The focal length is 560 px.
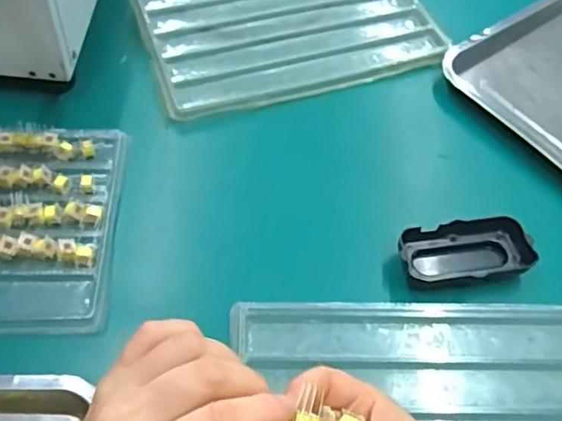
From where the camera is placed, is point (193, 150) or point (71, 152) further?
point (193, 150)

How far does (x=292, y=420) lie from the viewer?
24.6 centimetres

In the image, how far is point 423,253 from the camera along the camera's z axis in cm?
49.5

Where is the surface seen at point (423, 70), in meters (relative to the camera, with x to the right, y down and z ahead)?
(0.154, -0.152, 0.624)

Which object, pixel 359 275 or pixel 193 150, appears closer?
pixel 193 150

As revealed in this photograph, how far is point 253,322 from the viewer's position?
1.458ft

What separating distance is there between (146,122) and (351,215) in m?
0.249

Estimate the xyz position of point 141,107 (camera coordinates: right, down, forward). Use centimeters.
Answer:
(-14.4, -10.6, 56.9)

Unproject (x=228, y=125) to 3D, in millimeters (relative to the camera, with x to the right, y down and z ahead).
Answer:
(-56, -89, 590)

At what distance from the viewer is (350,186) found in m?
0.634

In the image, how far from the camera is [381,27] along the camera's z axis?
2.173 ft

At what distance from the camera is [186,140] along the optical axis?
57.6 cm

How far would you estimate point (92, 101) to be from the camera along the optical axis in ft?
1.974

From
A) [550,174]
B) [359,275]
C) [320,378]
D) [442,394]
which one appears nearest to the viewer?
[320,378]

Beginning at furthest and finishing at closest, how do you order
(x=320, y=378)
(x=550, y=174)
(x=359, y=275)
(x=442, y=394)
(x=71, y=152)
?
(x=359, y=275)
(x=550, y=174)
(x=71, y=152)
(x=442, y=394)
(x=320, y=378)

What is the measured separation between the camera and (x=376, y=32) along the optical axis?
2.161 feet

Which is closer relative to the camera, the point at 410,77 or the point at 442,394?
the point at 442,394

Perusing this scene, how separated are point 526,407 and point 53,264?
0.392 m

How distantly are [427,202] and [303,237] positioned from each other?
14.1cm

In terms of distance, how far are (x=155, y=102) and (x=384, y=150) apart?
0.250 metres

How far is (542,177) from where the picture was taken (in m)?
0.575

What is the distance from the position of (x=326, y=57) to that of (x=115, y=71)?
23.6 centimetres

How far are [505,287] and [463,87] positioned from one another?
0.751ft
